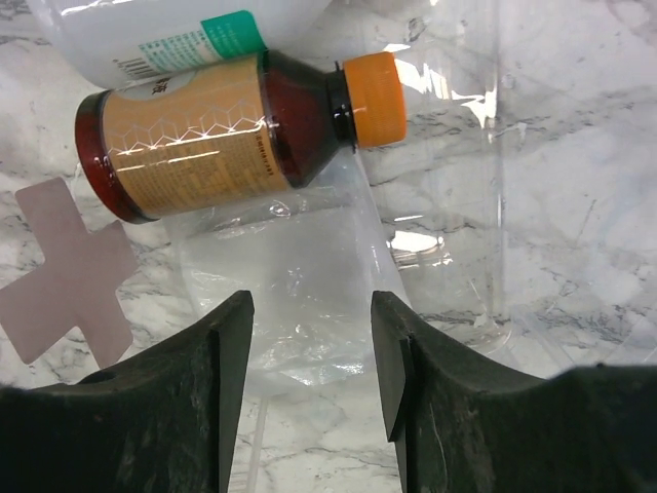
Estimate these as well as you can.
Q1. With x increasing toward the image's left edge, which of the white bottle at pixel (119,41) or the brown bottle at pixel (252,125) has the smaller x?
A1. The brown bottle.

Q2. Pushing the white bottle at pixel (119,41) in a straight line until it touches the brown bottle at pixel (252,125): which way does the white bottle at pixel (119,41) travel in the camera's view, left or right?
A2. Right.

